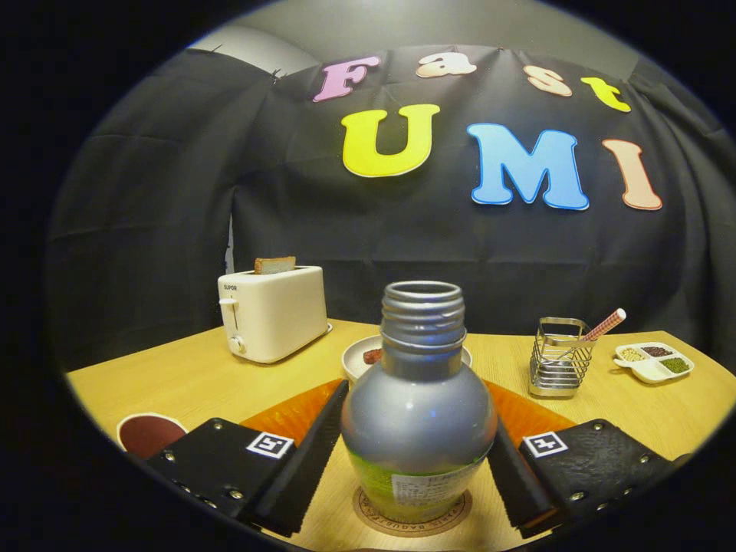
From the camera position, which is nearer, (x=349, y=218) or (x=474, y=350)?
(x=474, y=350)

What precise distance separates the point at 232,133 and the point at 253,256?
0.67 metres

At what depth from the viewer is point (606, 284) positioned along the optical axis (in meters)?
0.42

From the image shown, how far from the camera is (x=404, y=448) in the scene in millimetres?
67

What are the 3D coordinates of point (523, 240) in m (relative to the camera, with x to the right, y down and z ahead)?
(0.368, -0.104, 0.516)

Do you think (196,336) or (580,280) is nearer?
(580,280)

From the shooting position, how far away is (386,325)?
0.09 meters

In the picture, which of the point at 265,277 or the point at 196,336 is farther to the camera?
the point at 196,336

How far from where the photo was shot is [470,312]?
1.902 ft

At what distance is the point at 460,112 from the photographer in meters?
0.54

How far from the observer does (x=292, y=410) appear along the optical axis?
0.10 meters

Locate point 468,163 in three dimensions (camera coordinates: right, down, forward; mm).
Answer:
(249, -340, 554)

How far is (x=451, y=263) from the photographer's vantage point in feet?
1.94

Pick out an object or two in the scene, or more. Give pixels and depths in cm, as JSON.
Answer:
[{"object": "bench", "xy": [215, 376], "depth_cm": 32.1}, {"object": "toaster", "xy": [274, 312], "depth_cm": 40.2}, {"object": "bottle", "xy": [418, 399], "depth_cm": 7.7}]

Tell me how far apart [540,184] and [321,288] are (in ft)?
1.97

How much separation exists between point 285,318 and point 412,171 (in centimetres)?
52.0

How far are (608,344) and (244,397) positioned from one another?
2.028 feet

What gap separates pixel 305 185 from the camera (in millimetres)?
758
